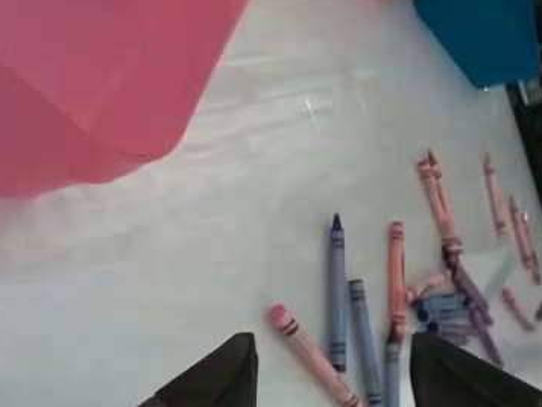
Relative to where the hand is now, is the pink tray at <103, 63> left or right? Easy: left.
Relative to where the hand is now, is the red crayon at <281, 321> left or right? Easy: left.
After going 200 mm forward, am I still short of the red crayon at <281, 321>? Nope
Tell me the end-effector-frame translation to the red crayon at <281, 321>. It's 14 mm to the left, 49 mm down and 121 mm forward in the gripper's frame.
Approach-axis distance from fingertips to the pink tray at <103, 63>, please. 113 mm ahead.
